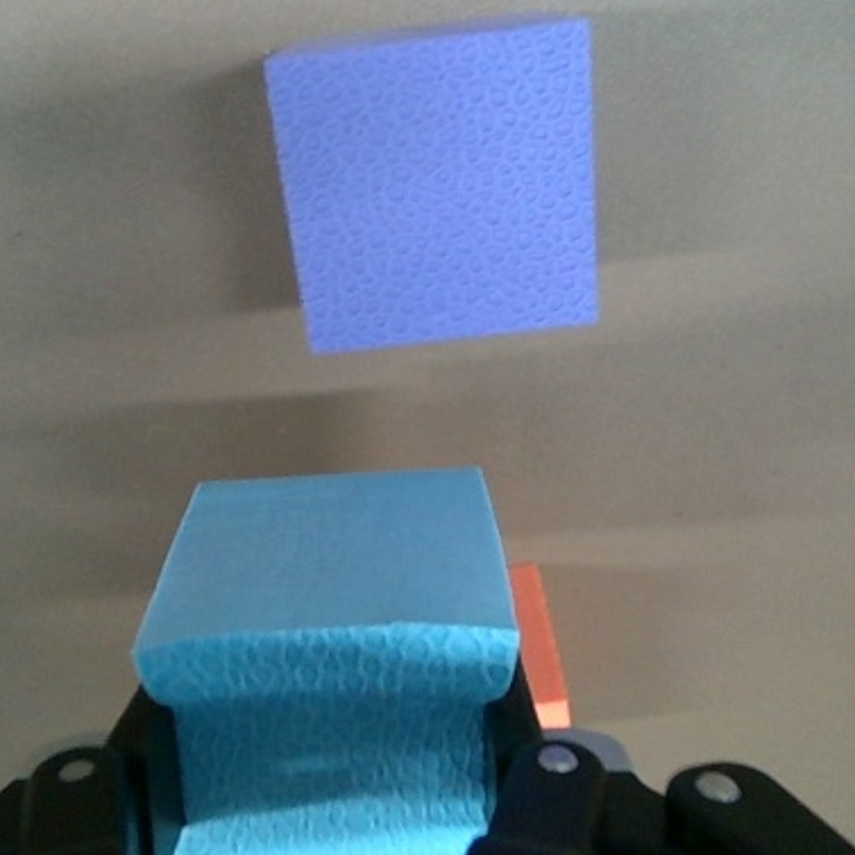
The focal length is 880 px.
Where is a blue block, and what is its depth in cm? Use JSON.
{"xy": [434, 148], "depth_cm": 16.7}
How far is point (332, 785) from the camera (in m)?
0.14
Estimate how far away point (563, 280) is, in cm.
17.7
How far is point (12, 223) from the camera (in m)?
0.24
